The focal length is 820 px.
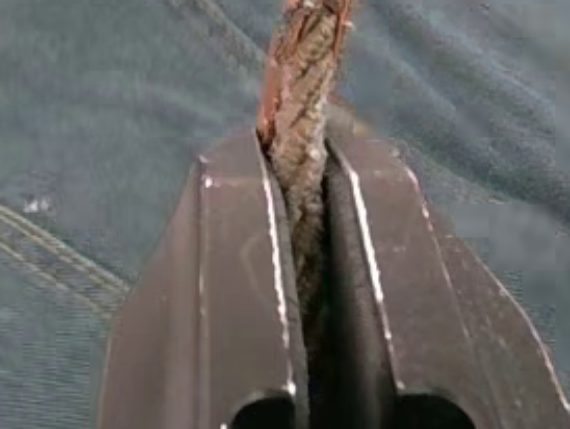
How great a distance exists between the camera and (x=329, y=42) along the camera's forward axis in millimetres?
81

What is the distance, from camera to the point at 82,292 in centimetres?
19.1

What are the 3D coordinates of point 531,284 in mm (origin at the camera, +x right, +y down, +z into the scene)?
(57, 15, 197)

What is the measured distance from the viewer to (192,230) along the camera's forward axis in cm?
7.1

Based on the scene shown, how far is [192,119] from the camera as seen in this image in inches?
8.84

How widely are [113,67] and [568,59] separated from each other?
142mm

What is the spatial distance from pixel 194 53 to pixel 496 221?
0.10 metres

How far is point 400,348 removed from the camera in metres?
0.06

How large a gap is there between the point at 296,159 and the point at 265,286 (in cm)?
1.8

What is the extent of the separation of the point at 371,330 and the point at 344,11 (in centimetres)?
3.3

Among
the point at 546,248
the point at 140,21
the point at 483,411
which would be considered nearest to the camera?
the point at 483,411

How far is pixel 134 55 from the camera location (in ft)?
0.78

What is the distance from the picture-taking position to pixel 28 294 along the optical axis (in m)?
0.19

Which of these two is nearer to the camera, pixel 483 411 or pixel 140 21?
pixel 483 411

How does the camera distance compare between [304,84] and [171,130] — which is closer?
[304,84]

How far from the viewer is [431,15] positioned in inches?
10.47

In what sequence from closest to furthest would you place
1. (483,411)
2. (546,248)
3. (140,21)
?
(483,411), (546,248), (140,21)

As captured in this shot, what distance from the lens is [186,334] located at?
6.4cm

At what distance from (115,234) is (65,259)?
0.044 ft

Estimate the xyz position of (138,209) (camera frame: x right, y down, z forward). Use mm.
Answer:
(-37, -2, 206)

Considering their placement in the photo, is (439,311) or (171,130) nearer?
(439,311)

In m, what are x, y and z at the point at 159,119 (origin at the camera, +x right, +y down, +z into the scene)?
(-0.035, -0.026, 0.224)
